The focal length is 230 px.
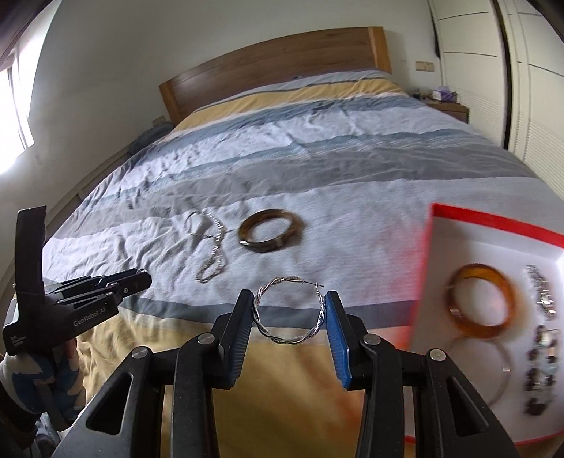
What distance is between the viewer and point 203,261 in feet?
0.878

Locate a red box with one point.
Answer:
(426, 268)

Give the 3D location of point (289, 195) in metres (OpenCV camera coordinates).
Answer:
(0.011, -0.049, 0.324)

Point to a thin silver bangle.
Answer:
[506,370]

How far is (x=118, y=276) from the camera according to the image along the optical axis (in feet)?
0.632

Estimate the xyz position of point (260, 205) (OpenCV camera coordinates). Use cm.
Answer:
(-3.1, -3.3, 32.5)

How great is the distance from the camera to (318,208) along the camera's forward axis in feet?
0.924

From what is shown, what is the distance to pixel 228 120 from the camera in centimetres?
107.1

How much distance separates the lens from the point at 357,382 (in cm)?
6.0

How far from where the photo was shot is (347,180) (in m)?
0.316

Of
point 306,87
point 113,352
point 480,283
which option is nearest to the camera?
point 480,283

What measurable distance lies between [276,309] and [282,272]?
4.1 centimetres

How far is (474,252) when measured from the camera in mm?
166

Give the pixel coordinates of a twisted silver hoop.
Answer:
[289, 340]

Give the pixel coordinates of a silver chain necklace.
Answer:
(218, 240)

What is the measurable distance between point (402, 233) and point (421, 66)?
189.3 centimetres

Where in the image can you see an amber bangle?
(481, 301)

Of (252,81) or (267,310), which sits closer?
(267,310)

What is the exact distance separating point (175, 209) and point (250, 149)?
0.922 ft

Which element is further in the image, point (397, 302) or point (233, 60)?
point (233, 60)

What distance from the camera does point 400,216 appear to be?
0.763ft

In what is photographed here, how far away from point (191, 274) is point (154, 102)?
2112 millimetres

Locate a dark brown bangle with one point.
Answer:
(270, 230)
